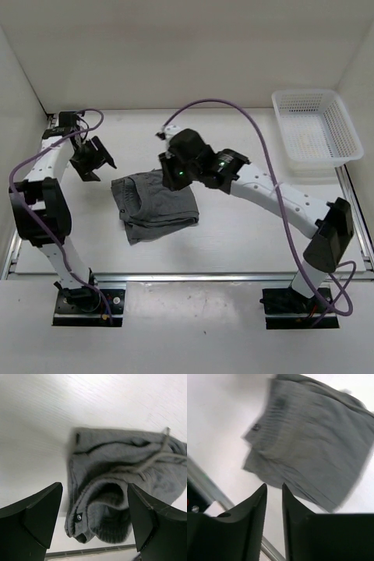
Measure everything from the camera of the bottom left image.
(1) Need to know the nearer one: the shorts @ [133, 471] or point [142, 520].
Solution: point [142, 520]
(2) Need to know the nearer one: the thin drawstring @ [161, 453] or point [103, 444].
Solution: point [103, 444]
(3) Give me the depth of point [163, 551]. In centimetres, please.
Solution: 6.7
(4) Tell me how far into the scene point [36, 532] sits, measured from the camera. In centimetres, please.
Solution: 9.4
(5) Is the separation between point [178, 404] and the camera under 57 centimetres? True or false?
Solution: True
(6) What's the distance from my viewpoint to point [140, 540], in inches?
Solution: 3.9
